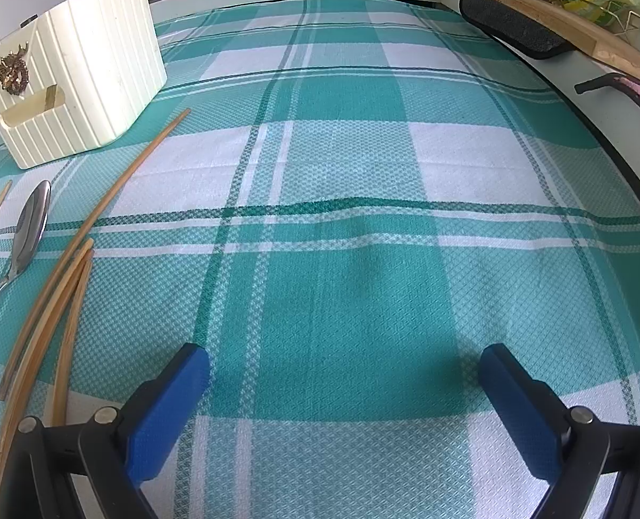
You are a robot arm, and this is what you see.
How far from the camera would you say pixel (x=247, y=76) is?
A) 0.406 m B) 0.254 m C) 0.100 m D) 0.159 m
-> B
The cream ribbed plastic utensil holder at (x=99, y=58) or pixel (x=282, y=438): which one is nearer the camera?
A) pixel (x=282, y=438) B) the cream ribbed plastic utensil holder at (x=99, y=58)
-> A
Give me the range from the camera to pixel (x=92, y=351).
A) 0.067 m B) 0.115 m
-> B
depth check: pixel (x=231, y=147) vs the loose wooden chopsticks at (x=83, y=249), which is farther
A) the loose wooden chopsticks at (x=83, y=249) B) pixel (x=231, y=147)
-> B
